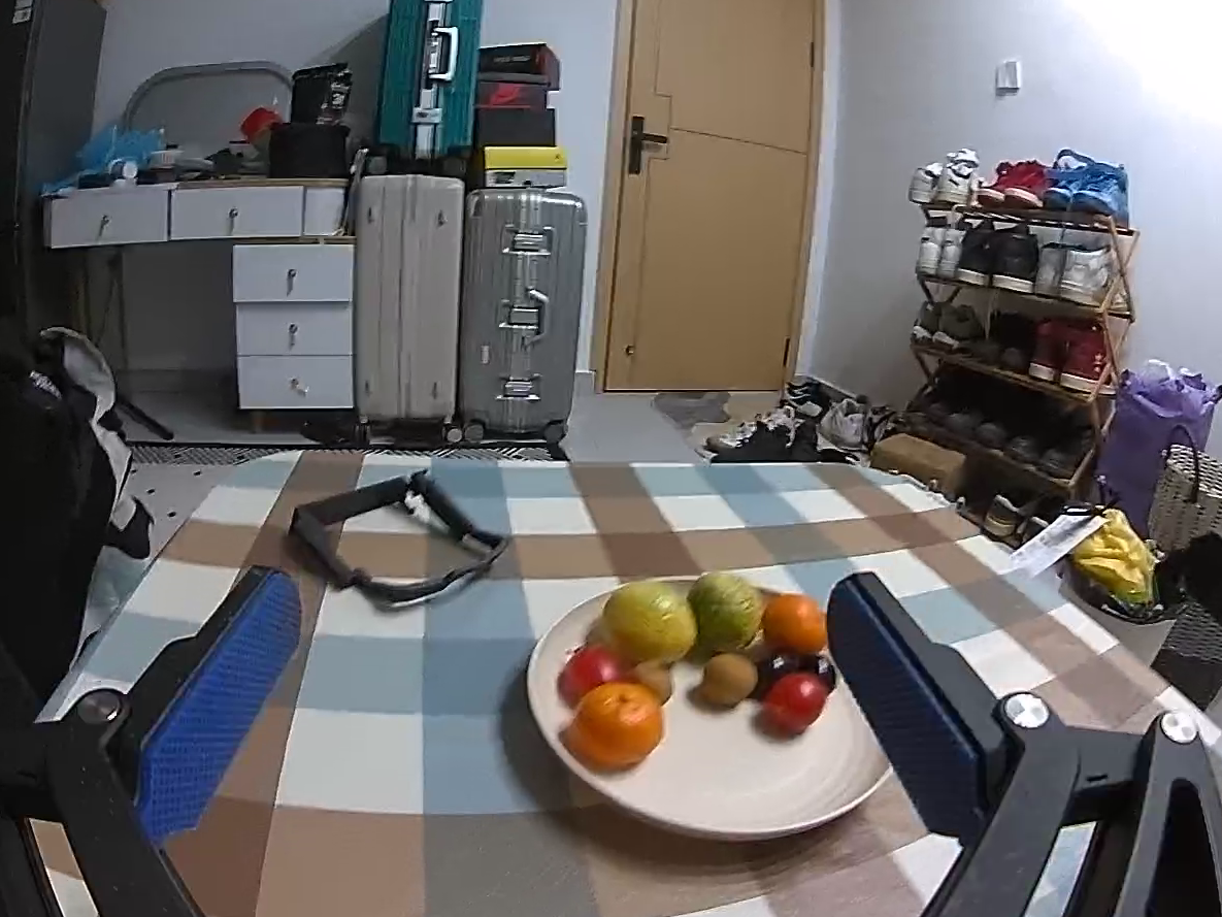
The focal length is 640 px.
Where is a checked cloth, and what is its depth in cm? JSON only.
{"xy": [416, 784], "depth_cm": 24.1}
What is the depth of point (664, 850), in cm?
21.4
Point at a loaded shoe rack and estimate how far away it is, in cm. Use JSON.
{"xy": [1019, 330], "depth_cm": 141.8}
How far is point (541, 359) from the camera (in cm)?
185.2
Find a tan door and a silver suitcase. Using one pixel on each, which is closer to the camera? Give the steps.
Tan door: pixel (725, 144), depth ≈ 235.9 cm
Silver suitcase: pixel (524, 309), depth ≈ 179.4 cm
Compare the depths: 179.4 < 235.9
Closer to the camera: silver suitcase
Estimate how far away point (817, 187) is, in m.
2.512
